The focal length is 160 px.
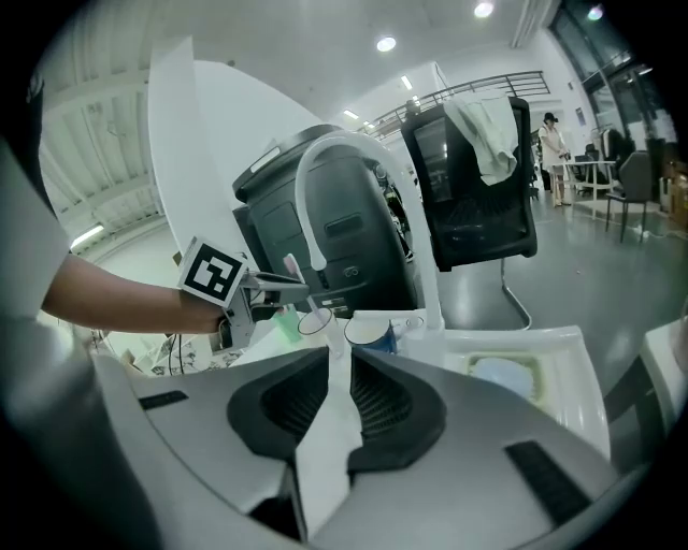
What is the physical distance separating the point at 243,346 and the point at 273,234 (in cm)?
49.2

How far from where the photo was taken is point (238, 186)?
1.669ft

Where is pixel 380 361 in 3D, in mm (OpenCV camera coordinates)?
(22, 51, 83)

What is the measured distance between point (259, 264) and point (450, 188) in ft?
2.84

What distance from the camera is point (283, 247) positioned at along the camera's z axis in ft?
2.02

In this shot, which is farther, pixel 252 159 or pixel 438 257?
pixel 252 159

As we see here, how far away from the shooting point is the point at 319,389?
92 millimetres

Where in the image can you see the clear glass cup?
[312,319]

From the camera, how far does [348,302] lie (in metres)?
0.62

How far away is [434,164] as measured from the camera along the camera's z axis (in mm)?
477

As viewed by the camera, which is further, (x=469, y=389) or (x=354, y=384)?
(x=354, y=384)

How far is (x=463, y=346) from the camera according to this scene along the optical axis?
20.9 cm

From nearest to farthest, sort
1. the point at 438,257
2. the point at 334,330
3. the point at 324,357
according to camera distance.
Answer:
the point at 324,357
the point at 334,330
the point at 438,257

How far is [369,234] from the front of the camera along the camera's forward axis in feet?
1.73

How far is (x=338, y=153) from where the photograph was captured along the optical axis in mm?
458

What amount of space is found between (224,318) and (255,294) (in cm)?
5.4

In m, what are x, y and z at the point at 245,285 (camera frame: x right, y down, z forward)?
(-0.123, 0.020, 0.192)

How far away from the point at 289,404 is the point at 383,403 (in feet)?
0.16
